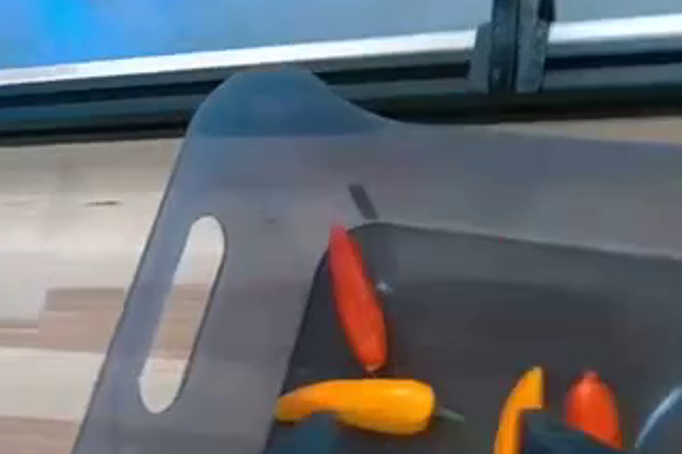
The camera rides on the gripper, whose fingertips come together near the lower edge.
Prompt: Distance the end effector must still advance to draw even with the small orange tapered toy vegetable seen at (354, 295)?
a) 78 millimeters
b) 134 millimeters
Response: b)

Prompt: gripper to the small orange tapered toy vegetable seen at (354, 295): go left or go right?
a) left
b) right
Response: a)

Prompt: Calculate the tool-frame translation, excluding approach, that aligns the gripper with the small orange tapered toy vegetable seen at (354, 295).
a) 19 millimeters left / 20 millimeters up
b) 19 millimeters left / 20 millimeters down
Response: b)

